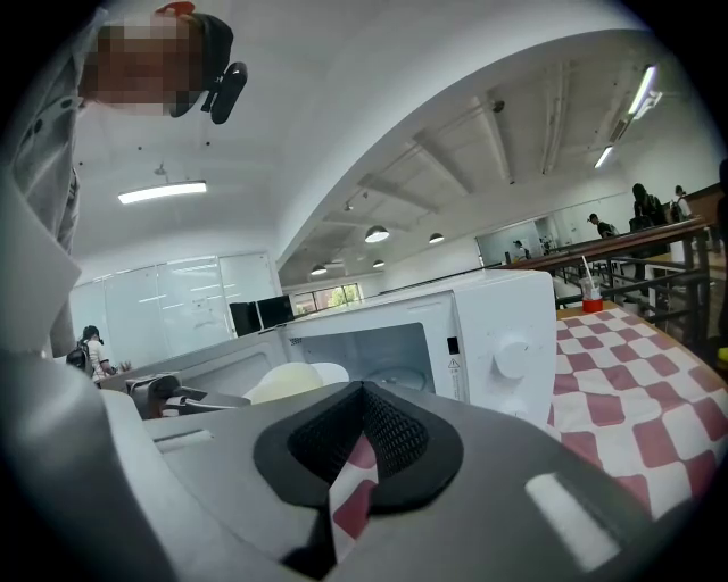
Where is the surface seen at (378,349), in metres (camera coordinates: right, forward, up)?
(0.045, 0.545, -0.180)

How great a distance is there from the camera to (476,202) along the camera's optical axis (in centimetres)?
388.4

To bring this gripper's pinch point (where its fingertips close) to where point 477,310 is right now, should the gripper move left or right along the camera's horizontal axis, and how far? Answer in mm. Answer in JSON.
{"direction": "right", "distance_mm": 117}

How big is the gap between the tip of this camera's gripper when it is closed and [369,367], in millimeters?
440

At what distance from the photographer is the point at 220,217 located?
2.456 m

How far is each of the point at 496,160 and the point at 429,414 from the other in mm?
5009

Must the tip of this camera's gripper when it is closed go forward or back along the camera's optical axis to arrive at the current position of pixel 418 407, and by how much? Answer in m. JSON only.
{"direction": "back", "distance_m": 0.037}

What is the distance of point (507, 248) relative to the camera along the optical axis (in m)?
3.697

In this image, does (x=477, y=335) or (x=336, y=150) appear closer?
(x=477, y=335)

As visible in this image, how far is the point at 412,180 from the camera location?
3.333 meters

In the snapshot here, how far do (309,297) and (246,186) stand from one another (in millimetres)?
3104

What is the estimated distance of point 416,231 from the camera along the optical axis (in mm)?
5058

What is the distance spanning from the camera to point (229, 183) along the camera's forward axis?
2203 mm

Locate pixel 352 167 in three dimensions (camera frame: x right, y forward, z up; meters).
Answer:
(-0.109, 1.344, 1.139)

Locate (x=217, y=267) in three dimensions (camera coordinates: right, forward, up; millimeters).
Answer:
(-2559, 2469, 465)

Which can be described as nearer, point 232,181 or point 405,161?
point 232,181

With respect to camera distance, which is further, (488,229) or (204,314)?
(488,229)

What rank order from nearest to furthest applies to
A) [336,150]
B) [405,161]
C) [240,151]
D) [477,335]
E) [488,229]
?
1. [477,335]
2. [336,150]
3. [240,151]
4. [405,161]
5. [488,229]

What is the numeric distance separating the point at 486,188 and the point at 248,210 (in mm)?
5671

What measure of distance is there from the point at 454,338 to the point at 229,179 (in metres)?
3.640

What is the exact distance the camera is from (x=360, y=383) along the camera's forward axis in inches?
3.76

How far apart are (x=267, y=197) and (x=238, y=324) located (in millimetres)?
2846

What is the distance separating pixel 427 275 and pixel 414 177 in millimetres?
2689

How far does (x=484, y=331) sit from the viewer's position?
0.483 feet

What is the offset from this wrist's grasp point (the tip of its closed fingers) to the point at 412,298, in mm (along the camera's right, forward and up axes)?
(66, 102, 48)

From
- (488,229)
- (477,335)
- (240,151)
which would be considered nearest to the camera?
(477,335)

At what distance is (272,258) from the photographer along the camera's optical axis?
3036 mm
